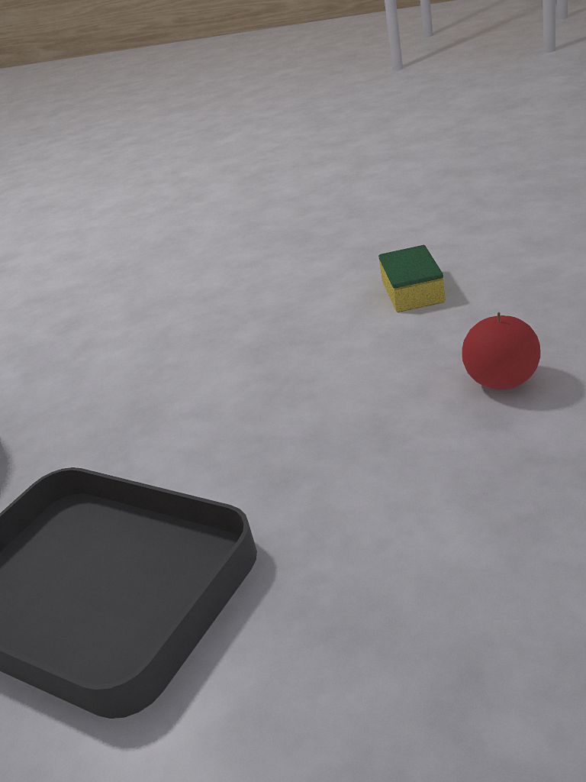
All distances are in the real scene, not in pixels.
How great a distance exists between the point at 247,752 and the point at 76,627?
18.9 centimetres

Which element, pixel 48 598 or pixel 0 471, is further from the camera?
pixel 0 471

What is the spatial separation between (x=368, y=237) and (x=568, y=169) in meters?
0.356

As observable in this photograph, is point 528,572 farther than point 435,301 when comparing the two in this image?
No

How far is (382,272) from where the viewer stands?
1007 millimetres

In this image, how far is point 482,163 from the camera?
4.384 ft

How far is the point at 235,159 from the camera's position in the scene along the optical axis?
1637 millimetres

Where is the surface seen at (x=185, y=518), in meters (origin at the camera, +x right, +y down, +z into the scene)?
(-0.096, 0.114, 0.703)

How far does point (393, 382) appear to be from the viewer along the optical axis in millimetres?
832

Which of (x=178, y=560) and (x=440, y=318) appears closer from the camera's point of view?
(x=178, y=560)

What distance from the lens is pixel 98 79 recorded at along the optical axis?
2.823 m

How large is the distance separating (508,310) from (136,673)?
1.949 ft

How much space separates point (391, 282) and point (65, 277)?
0.584 meters

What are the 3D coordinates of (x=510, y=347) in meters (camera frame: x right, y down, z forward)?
(0.205, -0.041, 0.739)

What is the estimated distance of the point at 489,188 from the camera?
1.238m

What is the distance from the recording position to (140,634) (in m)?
0.603

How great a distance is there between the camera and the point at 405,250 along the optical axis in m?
1.008
